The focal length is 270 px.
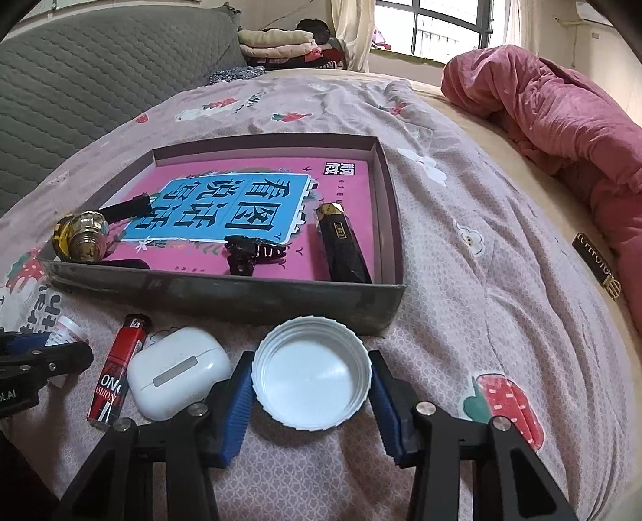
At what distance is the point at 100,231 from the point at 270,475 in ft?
0.725

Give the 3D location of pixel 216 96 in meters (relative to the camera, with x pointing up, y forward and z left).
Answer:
(0.510, 0.655, 0.310)

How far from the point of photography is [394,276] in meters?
0.133

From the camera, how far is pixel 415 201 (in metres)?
0.247

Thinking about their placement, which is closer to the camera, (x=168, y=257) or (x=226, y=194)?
(x=168, y=257)

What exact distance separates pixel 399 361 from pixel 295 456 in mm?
69

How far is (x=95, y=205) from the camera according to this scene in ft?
0.716

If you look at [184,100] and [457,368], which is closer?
[457,368]

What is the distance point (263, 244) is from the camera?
0.162m

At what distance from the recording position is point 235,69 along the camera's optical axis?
122.4 centimetres

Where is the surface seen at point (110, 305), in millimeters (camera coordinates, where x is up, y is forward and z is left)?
(-29, 152, 158)

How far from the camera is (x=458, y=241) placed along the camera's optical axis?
20.1cm

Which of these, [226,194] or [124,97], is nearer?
[226,194]

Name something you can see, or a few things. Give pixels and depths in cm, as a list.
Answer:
- upturned white cap (311, 372): 10.7 cm

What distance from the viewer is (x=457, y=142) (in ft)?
1.127

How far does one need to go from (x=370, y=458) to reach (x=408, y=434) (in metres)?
0.046

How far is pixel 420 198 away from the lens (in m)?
0.245

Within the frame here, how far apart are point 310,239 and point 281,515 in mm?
166
